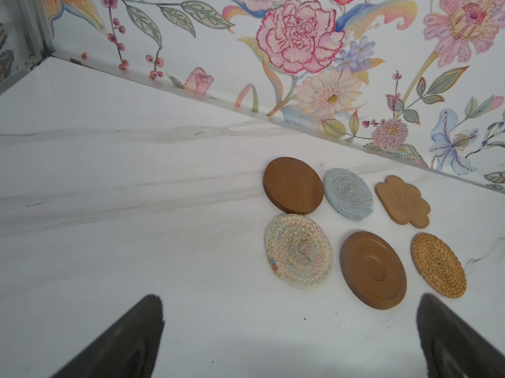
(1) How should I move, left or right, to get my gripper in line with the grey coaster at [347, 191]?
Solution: right
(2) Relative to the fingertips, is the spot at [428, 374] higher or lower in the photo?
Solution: Lower.
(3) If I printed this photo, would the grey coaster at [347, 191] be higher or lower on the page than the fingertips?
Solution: Higher.
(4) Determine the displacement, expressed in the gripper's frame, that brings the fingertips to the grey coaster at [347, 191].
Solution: 10.6 centimetres to the right / 17.9 centimetres down / 35.1 centimetres forward.
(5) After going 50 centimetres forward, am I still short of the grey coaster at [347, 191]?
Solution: No.
